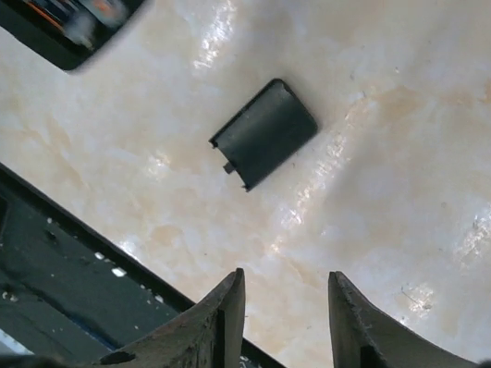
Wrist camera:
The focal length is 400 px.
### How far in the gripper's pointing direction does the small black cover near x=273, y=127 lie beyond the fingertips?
The small black cover near x=273, y=127 is 105 millimetres ahead.

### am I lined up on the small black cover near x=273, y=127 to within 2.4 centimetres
Yes.

